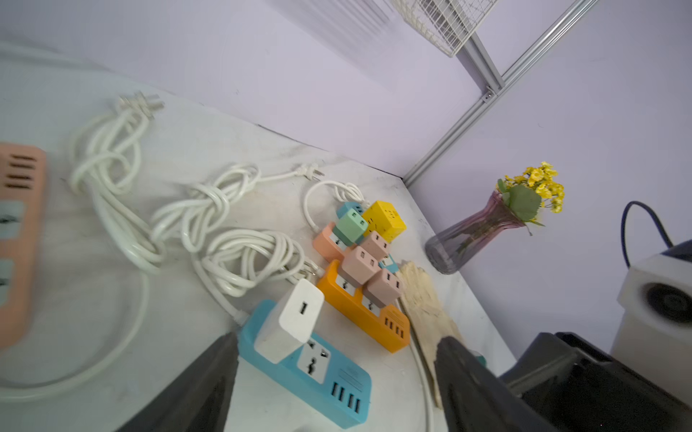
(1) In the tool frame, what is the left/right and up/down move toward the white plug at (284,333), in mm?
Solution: 47 millimeters to the left and 90 millimeters down
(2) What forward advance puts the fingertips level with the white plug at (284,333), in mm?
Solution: 77 millimeters
